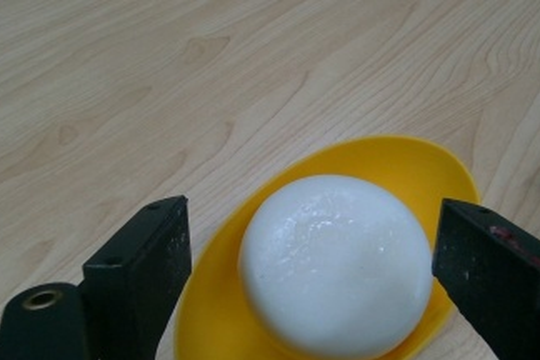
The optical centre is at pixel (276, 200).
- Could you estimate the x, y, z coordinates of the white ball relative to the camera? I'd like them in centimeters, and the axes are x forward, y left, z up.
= 11.3, -1.8, -2.0
